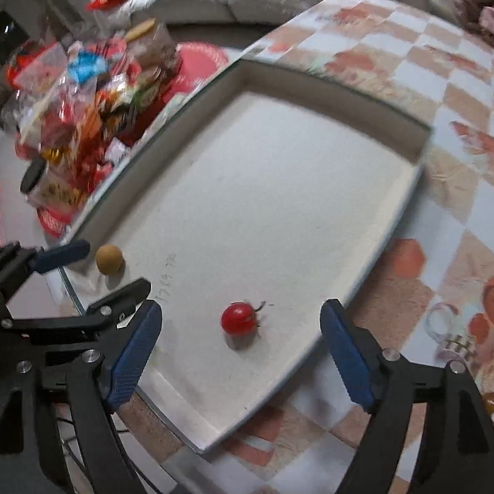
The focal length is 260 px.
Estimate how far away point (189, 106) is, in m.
0.23
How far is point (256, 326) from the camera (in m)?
0.17
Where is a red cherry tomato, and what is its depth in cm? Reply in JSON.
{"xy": [238, 320], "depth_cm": 15.6}
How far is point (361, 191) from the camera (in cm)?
18.2
